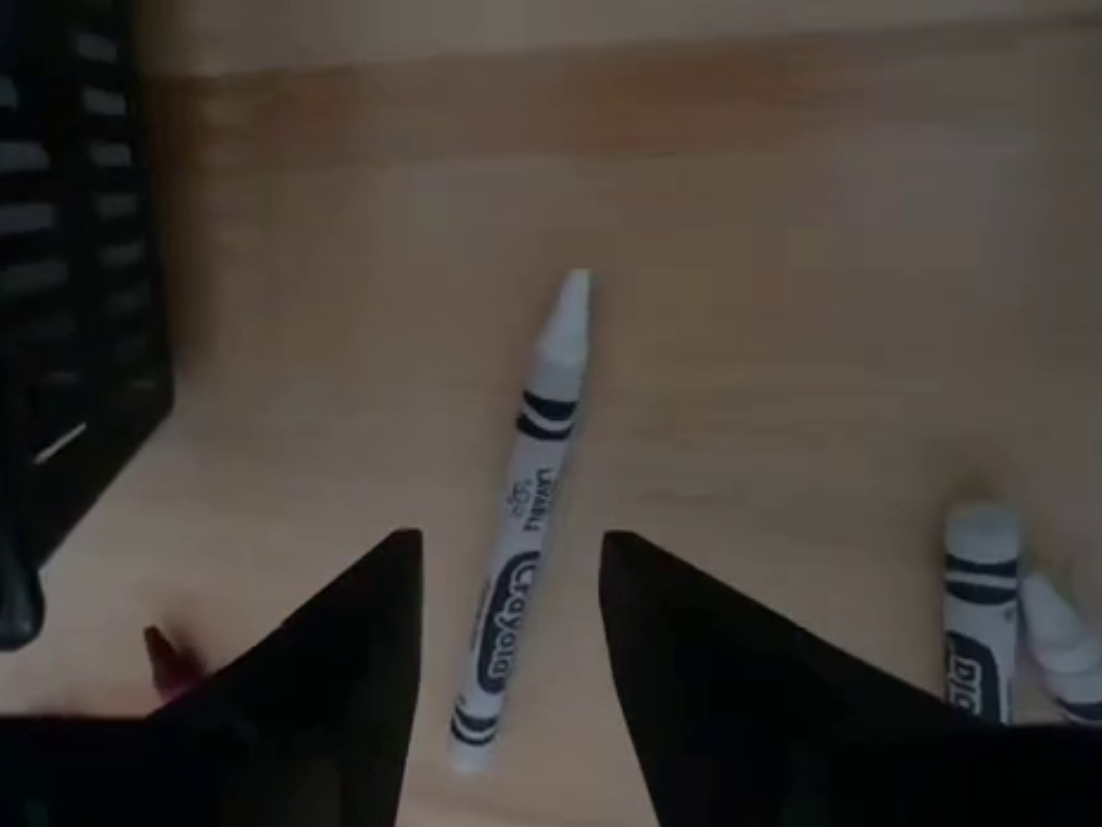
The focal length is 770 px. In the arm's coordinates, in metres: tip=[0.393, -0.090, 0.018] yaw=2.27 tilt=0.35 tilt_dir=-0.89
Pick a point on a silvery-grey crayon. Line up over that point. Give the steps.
Silvery-grey crayon: pixel (523, 535)
Where the gripper would land: (547, 524)
Error right in the image ≈ -0.003 m
Error up in the image ≈ -0.002 m
Image right, in the arm's axes = (cos(yaw), sin(yaw)) = (cos(2.27), sin(2.27)) = (-0.644, 0.765)
Image up, in the arm's axes = (-sin(yaw), cos(yaw)) = (-0.765, -0.644)
Move = error right × image right + error up × image up = -0.003 × (-0.644, 0.765) + (-0.002) × (-0.765, -0.644) = (0.003, -0.001) m
Goal = tip + move = (0.393, -0.090) + (0.003, -0.001) = (0.396, -0.091) m
Length of the move = √(0.003² + (-0.001)²) = 0.003 m
Already lined up (within 0.02 m)? 0.003 < 0.02, so yes
